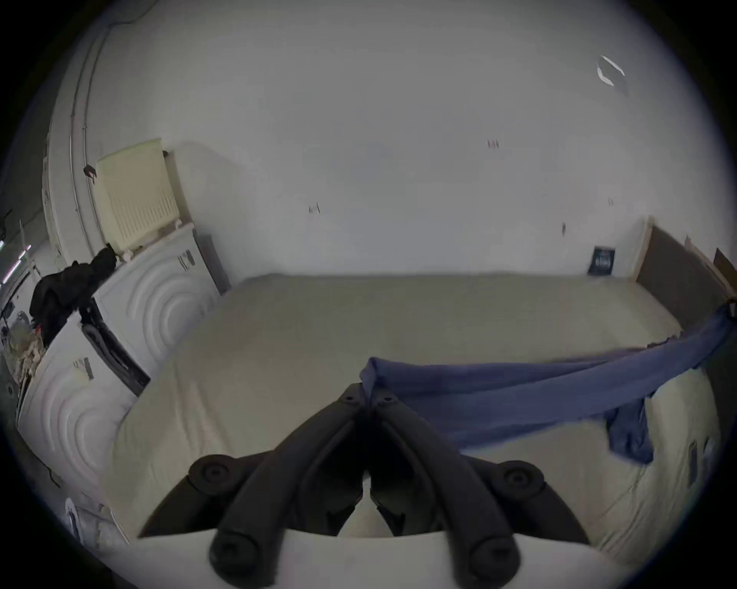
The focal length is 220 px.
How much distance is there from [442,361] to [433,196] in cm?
52.2

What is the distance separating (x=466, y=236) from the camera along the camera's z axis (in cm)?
71.4

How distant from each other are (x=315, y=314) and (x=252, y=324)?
215 mm

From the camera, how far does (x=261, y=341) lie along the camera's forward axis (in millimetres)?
564

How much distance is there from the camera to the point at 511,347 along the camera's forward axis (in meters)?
0.442

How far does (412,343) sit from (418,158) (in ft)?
1.835

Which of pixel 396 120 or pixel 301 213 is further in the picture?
pixel 301 213

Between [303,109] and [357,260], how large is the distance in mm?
606

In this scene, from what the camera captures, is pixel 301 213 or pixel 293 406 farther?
pixel 301 213

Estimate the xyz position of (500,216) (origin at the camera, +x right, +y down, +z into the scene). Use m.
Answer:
(0.462, -0.280, 0.645)

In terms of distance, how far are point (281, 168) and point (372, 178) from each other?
1.129 ft

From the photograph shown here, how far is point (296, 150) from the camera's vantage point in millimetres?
628

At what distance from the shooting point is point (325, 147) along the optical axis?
612 mm

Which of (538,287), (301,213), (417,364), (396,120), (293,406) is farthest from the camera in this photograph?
(301,213)

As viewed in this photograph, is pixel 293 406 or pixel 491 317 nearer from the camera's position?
pixel 293 406

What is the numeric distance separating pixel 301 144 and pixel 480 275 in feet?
2.591

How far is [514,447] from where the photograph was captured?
251mm

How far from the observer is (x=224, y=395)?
16.31 inches

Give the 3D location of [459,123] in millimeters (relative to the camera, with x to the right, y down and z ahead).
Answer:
(278, -532, 499)

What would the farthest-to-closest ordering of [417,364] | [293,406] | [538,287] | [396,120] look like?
[538,287]
[396,120]
[417,364]
[293,406]

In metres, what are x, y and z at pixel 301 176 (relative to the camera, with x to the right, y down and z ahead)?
(-0.245, -0.429, 0.686)

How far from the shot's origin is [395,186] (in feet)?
2.173

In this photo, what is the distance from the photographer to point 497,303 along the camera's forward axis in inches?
23.04
